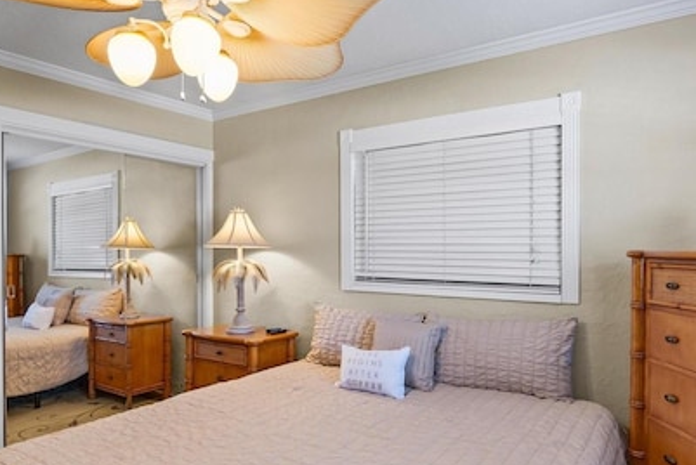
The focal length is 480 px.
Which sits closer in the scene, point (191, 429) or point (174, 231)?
point (191, 429)

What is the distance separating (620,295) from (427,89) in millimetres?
1573

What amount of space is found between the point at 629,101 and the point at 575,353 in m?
1.26

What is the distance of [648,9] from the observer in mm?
2298

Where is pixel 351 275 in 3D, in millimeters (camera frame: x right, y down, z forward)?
(24, 293, 3173)

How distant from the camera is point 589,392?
235 centimetres

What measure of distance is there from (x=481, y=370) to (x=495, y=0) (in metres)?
1.74

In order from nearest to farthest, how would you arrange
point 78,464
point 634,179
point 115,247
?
point 78,464 → point 634,179 → point 115,247

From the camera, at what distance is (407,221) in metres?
3.01

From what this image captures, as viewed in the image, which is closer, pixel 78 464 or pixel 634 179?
pixel 78 464

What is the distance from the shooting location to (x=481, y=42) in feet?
8.75

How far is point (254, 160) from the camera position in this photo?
3.70 meters

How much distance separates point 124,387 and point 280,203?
5.92 feet

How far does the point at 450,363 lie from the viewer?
2.41m

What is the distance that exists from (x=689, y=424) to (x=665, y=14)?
182cm

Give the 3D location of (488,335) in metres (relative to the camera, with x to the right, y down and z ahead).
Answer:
(0.71, 0.53, 2.39)

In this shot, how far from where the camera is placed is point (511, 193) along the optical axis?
2.65 meters

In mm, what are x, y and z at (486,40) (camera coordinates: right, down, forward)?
(750, -1025, 2649)

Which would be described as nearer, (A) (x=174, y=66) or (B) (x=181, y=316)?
(A) (x=174, y=66)

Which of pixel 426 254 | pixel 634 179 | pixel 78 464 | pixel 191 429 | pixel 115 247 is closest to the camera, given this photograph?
pixel 78 464

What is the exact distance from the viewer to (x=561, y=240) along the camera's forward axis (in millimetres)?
2475

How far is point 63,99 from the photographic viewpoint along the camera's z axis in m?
3.04

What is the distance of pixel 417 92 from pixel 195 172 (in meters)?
1.99
